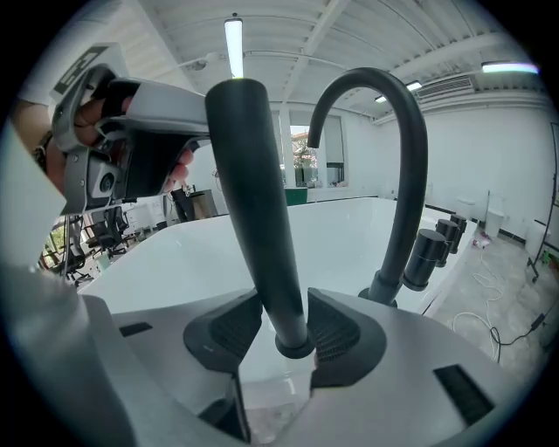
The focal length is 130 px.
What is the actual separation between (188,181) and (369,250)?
3729 mm

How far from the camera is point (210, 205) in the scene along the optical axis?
2.763 meters

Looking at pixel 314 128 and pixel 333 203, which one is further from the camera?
pixel 333 203

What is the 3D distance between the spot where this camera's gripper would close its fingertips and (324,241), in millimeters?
785

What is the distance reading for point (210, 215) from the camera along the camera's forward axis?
275.5cm

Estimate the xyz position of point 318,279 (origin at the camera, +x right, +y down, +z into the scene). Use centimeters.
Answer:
(24.9, 37.6, 85.9)

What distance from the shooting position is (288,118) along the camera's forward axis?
279.5 centimetres

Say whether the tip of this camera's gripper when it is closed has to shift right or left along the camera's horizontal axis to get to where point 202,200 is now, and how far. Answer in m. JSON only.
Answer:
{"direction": "left", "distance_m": 1.694}

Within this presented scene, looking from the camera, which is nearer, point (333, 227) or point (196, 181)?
point (333, 227)

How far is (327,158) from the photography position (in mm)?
3498

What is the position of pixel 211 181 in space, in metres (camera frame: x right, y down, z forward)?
(-1.719, -1.085, 2.885)

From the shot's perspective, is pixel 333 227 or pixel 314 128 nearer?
pixel 314 128

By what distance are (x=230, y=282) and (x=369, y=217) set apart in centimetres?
107.5

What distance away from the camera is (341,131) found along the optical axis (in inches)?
129.11

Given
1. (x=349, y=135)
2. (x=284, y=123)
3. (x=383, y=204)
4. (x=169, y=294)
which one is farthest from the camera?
(x=349, y=135)

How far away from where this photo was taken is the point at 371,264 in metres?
0.829

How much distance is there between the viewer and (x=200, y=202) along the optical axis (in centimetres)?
251.5

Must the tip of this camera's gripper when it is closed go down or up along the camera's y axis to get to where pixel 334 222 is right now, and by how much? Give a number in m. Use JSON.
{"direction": "up", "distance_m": 0.076}

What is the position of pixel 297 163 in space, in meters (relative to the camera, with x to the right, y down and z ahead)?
(0.403, -1.681, 3.353)

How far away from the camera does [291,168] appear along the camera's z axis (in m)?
3.227

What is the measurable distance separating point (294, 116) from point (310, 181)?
5.977ft

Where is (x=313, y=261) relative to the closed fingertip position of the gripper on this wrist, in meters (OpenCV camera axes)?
(0.209, 0.183, 0.731)

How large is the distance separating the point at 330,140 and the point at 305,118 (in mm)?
966

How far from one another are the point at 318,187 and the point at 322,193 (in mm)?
223

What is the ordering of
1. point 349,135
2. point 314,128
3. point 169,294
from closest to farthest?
point 314,128 < point 169,294 < point 349,135

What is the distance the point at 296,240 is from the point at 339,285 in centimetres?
40.7

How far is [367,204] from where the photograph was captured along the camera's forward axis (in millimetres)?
876
